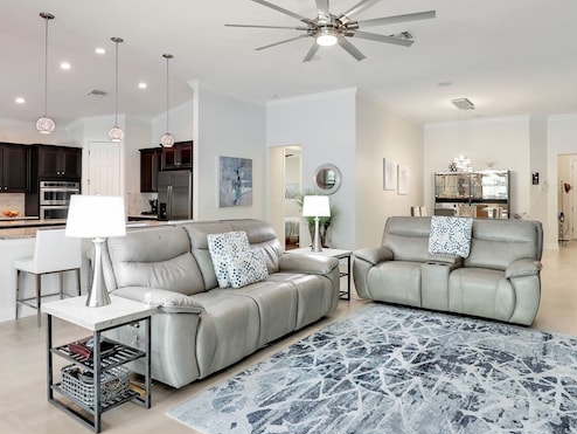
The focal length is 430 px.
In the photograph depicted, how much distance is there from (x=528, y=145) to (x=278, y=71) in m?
6.41

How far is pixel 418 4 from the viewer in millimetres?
3830

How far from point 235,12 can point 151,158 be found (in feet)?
16.6

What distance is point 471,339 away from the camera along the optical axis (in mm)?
3790

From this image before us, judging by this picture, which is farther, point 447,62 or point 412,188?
point 412,188

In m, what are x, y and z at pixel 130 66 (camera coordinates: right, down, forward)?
(-2.10, -2.00, 5.56)

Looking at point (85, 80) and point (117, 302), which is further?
point (85, 80)

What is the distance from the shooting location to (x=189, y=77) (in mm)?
6113

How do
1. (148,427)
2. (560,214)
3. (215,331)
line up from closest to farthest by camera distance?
1. (148,427)
2. (215,331)
3. (560,214)

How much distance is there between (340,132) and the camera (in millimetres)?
7074

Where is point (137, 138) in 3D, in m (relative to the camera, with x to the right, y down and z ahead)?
(-3.09, -1.60, 8.62)

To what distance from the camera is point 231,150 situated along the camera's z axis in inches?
276

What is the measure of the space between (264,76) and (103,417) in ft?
16.0

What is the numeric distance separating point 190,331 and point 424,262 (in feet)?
10.2

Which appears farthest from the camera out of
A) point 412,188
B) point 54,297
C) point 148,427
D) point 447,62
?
point 412,188

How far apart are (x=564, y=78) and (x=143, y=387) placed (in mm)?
6957

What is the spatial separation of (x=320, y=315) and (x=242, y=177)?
360 centimetres

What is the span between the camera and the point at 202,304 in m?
3.15

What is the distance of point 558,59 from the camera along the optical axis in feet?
18.0

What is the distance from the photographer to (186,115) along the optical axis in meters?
8.15

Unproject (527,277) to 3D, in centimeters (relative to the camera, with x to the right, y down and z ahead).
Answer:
(219, 55, 407)

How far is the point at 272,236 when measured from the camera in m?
4.69
